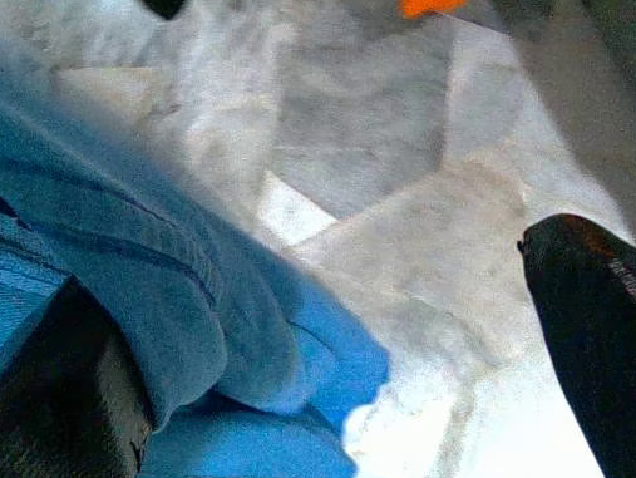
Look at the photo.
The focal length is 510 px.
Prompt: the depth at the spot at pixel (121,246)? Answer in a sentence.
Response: The spot at pixel (121,246) appears at a camera distance of 0.068 metres.

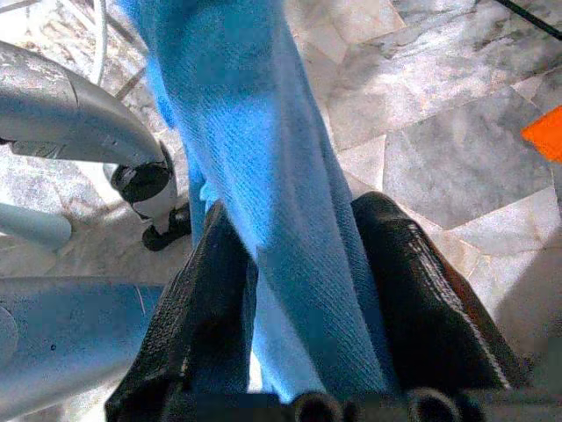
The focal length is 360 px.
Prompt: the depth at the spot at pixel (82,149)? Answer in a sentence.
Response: The spot at pixel (82,149) appears at a camera distance of 0.389 metres.

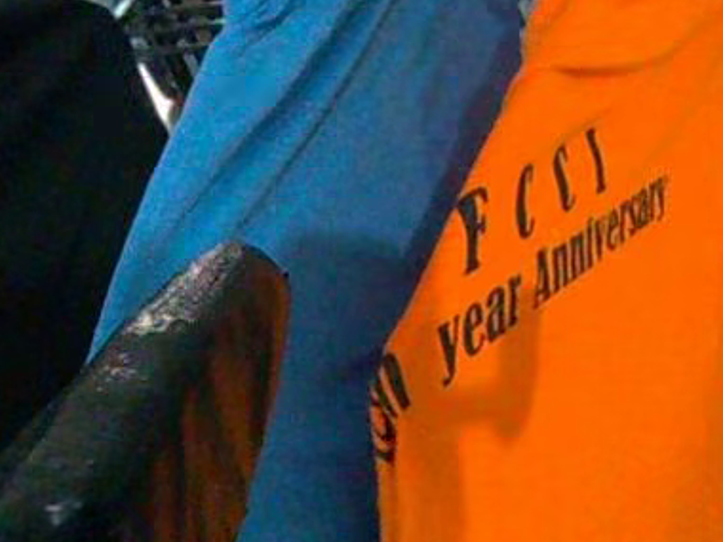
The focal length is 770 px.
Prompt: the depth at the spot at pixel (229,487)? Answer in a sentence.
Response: The spot at pixel (229,487) appears at a camera distance of 0.084 metres.

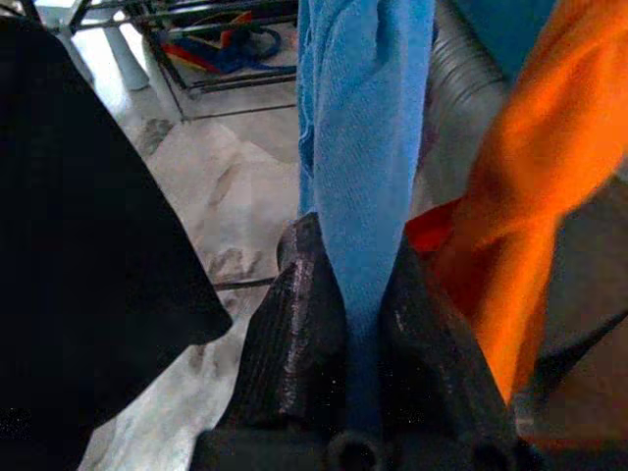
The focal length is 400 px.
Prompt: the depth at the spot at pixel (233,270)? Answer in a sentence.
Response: The spot at pixel (233,270) appears at a camera distance of 0.887 metres.

